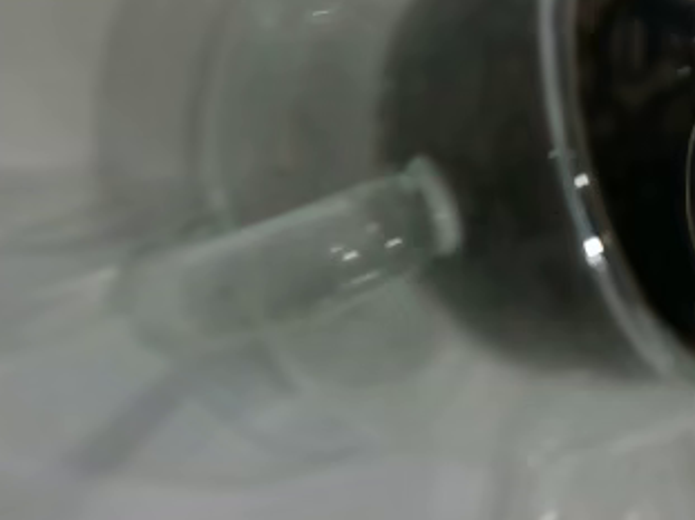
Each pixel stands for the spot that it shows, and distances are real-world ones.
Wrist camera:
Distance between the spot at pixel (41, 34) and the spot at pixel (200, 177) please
It's about 1.3 in.

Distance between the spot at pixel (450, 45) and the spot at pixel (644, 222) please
It's about 1.6 in.

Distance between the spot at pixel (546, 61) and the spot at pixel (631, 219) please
It's about 1.4 in.

